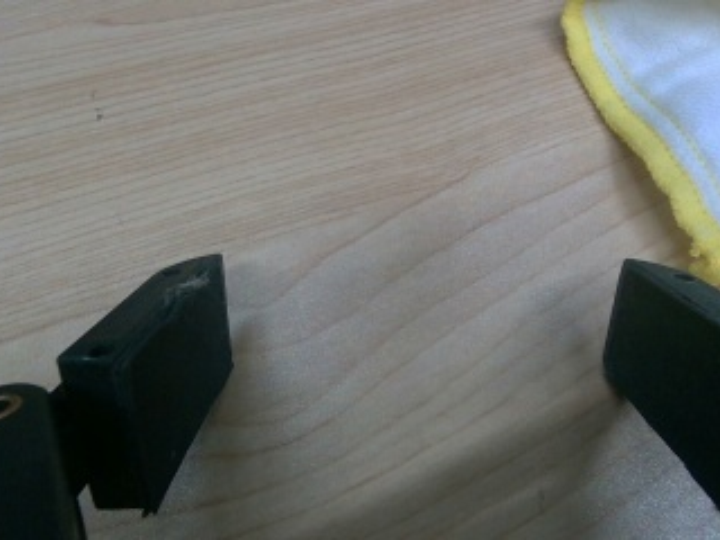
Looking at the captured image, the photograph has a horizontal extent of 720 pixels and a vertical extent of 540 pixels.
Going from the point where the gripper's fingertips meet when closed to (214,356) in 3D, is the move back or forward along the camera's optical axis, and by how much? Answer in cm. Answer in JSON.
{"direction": "back", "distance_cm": 3.1}

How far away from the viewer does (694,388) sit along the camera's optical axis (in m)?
0.07

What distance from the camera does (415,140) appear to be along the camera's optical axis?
0.13 meters

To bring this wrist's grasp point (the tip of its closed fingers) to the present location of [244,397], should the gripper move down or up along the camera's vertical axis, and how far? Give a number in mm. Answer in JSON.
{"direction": "down", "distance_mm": 18}

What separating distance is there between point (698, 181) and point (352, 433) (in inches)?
3.72

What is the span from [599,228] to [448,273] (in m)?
0.04

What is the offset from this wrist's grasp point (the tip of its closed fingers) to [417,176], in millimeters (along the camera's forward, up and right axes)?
(9, 31, 2)

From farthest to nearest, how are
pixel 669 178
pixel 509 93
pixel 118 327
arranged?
pixel 509 93 > pixel 669 178 > pixel 118 327

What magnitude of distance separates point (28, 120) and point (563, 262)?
0.14 m

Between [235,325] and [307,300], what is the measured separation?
16mm

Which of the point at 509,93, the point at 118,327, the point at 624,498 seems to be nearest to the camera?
the point at 118,327

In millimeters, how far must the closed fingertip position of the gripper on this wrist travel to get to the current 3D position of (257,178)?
50

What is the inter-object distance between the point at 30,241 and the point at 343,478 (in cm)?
9.1

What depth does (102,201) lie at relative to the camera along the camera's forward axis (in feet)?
0.40

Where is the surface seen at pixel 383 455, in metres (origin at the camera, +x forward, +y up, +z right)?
(0.093, -0.035, 0.005)

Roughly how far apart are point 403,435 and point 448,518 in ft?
0.05

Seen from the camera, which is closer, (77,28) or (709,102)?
(709,102)

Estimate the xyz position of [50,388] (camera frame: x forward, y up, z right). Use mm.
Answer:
(100, -24, -63)

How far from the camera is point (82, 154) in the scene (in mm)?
128

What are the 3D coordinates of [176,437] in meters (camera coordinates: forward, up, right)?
(0.071, -0.024, -0.026)

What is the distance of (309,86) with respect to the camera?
0.452ft

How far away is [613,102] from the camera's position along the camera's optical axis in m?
0.13

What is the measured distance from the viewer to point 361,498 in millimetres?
89

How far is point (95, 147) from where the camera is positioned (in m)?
0.13

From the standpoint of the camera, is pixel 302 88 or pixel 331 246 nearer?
pixel 331 246

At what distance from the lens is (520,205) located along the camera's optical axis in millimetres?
118

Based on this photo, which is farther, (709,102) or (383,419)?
(709,102)
